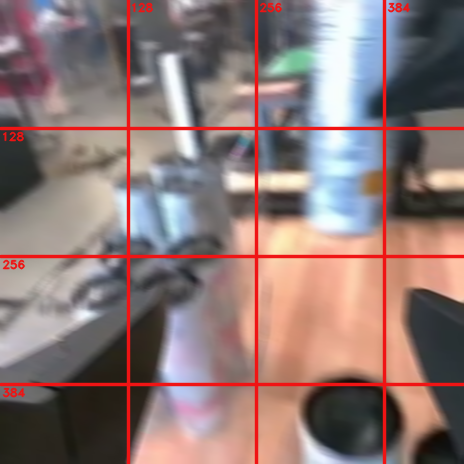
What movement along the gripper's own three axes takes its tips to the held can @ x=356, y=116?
5 cm to the right, 4 cm up and 16 cm forward in the hand's frame.

